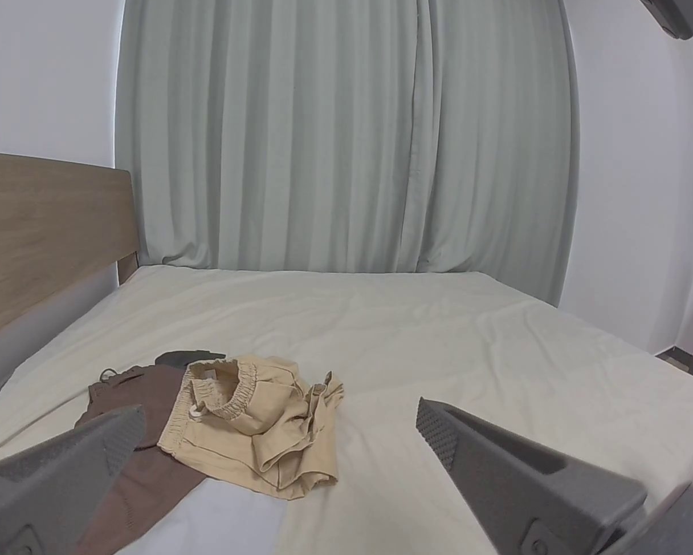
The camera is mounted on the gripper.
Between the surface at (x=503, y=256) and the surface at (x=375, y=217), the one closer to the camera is the surface at (x=375, y=217).
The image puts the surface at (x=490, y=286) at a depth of 1.58 metres.
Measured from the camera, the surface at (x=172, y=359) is 0.53 metres away.
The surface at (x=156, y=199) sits 1.13 metres from the camera.
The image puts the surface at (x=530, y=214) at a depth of 1.85 metres.
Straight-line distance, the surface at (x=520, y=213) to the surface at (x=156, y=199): 2.11 metres.
